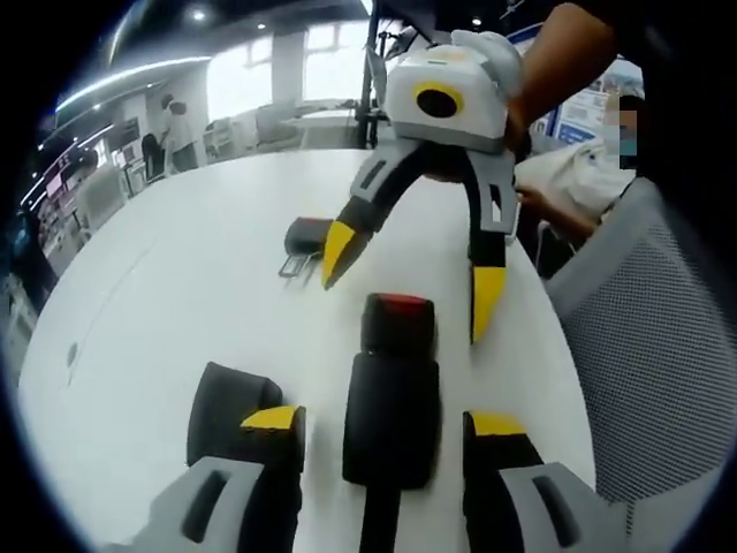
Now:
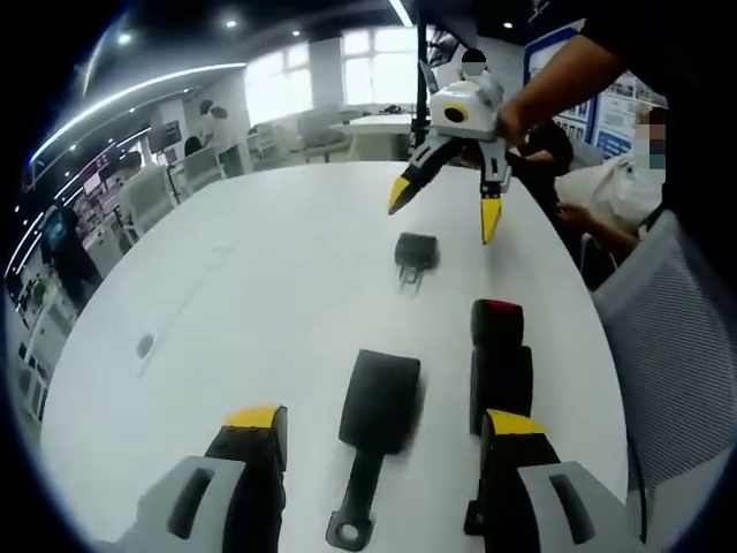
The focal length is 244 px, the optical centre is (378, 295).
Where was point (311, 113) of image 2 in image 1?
[269, 108]
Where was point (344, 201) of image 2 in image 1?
[261, 190]
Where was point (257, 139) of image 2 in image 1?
[213, 136]
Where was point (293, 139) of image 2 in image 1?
[248, 135]
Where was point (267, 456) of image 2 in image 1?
on the gripper
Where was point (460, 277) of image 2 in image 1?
[364, 266]
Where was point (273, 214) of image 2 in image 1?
[191, 210]
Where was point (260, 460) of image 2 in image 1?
on the gripper
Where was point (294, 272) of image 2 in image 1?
[188, 270]
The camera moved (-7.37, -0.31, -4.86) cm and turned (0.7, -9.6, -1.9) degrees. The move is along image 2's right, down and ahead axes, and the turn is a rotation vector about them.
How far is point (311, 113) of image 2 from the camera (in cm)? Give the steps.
Same point in image 1: (269, 108)
Lens distortion: too large to triangulate
Depth ≈ 328.6 cm
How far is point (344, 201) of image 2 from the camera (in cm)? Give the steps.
Same point in image 1: (261, 190)
Lens distortion: too large to triangulate
Depth ≈ 46.2 cm
